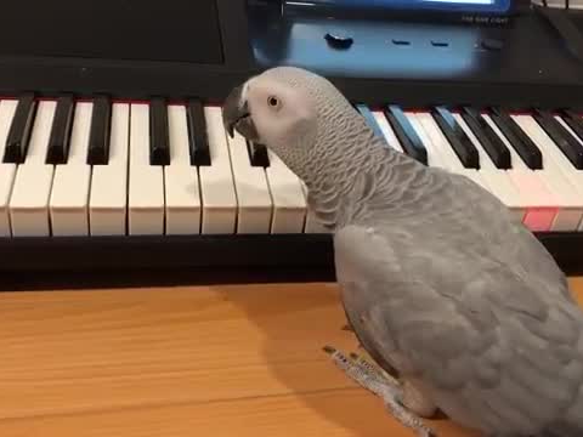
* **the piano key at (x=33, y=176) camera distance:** 89.7cm.
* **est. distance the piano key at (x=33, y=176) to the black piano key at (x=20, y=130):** 5.3cm.
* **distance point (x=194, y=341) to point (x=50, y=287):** 10.9cm.
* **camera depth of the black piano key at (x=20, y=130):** 93.5cm.
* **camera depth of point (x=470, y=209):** 85.5cm.
